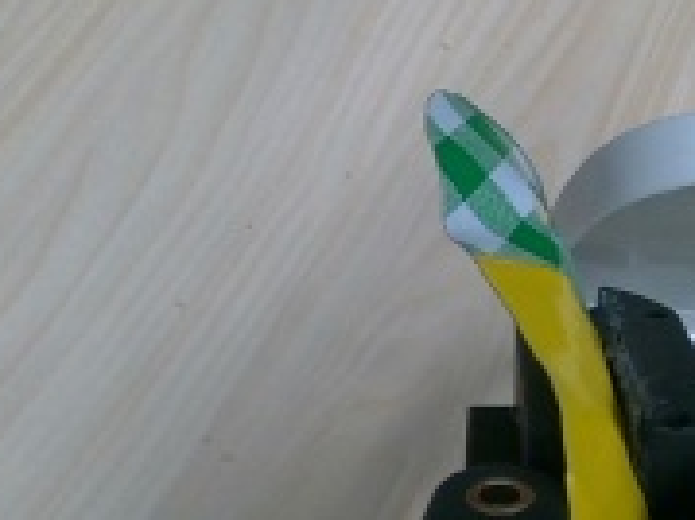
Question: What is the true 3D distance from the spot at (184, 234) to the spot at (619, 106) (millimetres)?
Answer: It's about 165mm.

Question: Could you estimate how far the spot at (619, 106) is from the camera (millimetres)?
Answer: It's about 311mm away.

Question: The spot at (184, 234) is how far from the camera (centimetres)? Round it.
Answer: Roughly 30cm from the viewpoint.

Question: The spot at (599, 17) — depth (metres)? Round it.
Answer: The camera is 0.32m from the spot at (599, 17).

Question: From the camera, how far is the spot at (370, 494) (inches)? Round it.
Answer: I'd say 11in.

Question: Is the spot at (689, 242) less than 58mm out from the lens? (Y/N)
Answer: N

